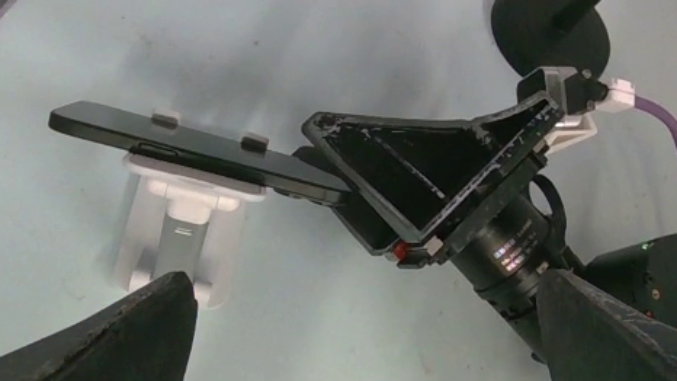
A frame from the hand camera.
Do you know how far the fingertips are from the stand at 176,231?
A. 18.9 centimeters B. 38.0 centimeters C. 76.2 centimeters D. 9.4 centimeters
A
